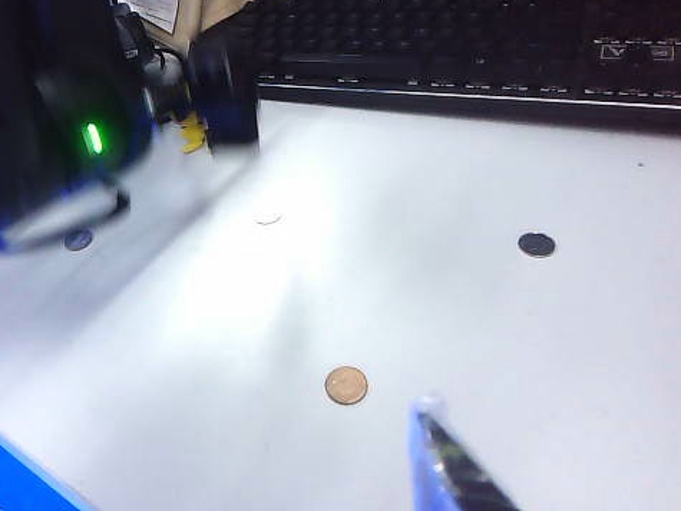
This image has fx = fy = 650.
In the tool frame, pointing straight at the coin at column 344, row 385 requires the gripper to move down.
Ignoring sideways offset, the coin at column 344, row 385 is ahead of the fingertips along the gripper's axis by 15 cm.
